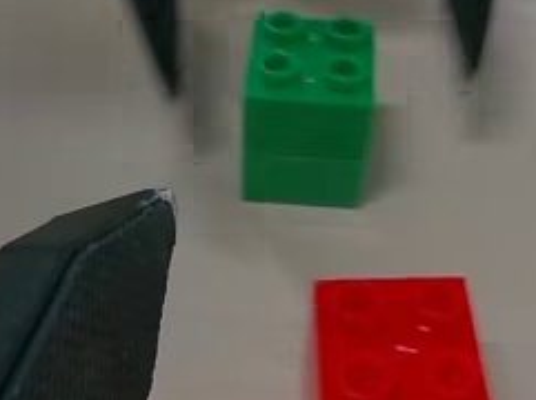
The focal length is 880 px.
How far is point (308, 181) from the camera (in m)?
0.221
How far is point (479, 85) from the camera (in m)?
0.260
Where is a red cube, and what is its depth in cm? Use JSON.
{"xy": [399, 376], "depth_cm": 16.0}
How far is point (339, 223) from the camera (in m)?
0.221
